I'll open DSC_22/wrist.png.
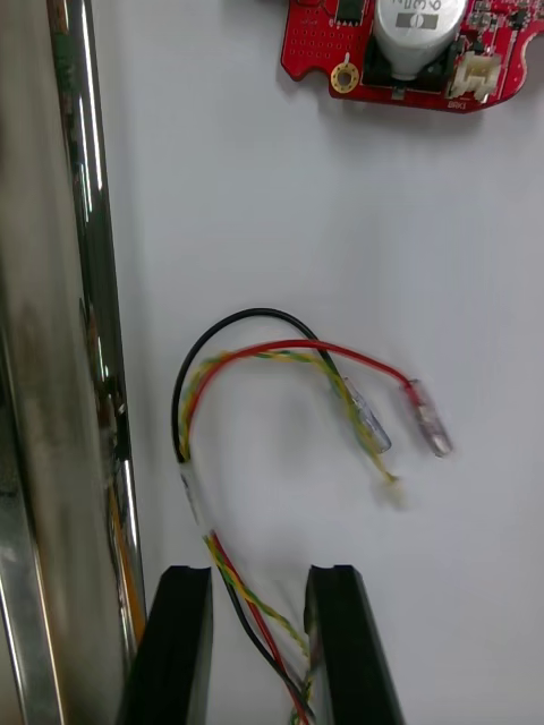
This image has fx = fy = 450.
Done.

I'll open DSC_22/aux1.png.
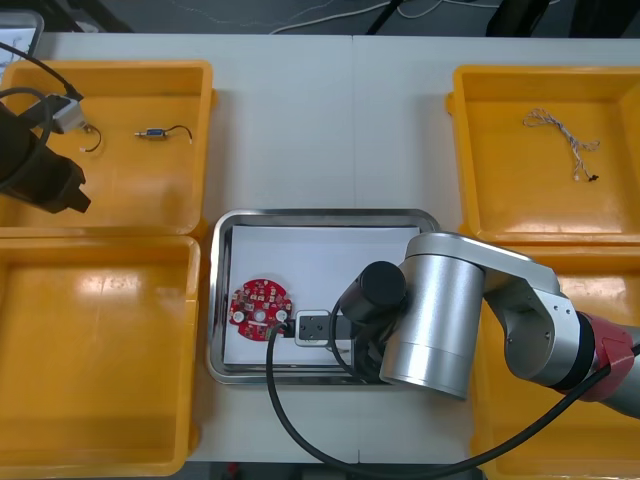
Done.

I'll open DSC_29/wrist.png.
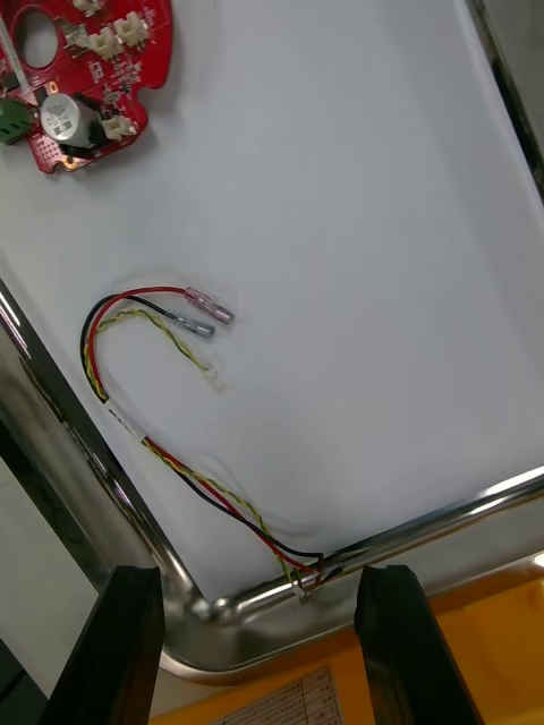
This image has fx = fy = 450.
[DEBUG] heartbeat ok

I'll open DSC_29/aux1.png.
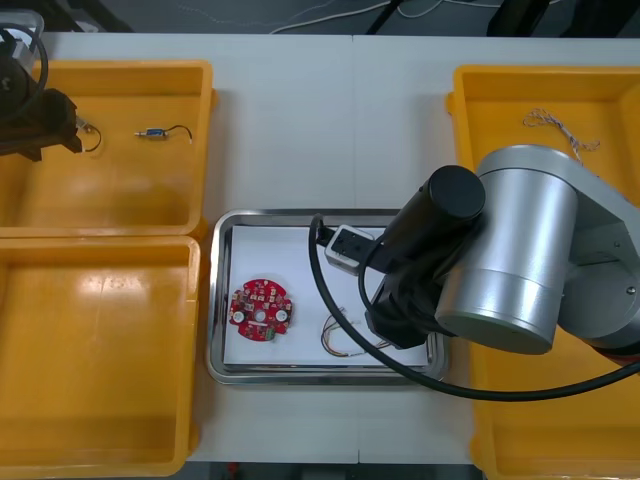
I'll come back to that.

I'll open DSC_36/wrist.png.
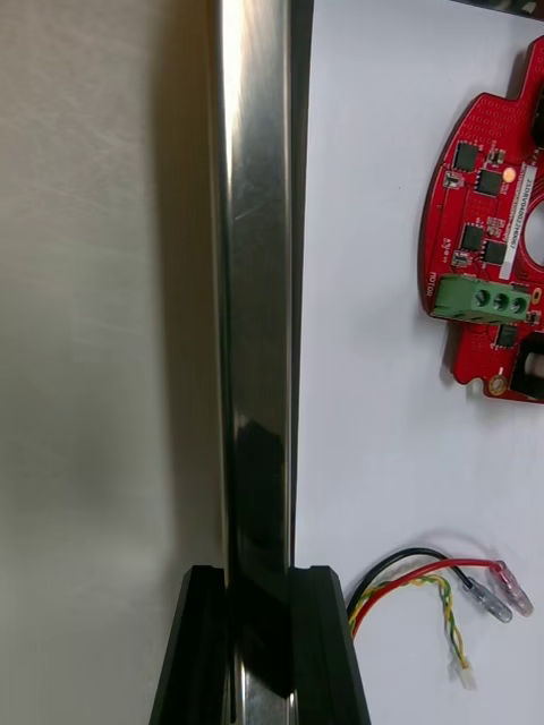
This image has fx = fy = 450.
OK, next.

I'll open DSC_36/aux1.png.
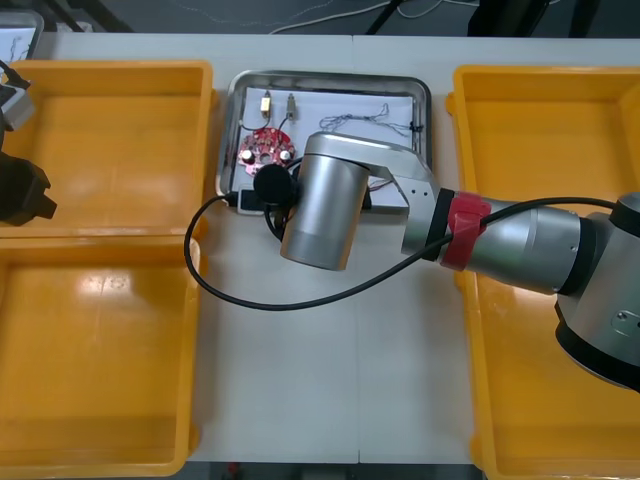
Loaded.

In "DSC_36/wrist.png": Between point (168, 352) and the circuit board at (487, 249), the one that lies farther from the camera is the circuit board at (487, 249).
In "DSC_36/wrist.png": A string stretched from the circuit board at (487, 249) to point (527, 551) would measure 112 mm.
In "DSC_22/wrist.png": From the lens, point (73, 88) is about 98 mm away.
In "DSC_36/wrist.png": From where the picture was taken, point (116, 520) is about 102 mm away.
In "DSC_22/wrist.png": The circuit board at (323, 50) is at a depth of 97 mm.
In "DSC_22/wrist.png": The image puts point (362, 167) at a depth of 107 mm.
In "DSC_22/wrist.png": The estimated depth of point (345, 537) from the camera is 132 mm.
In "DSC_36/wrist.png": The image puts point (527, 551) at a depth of 161 mm.
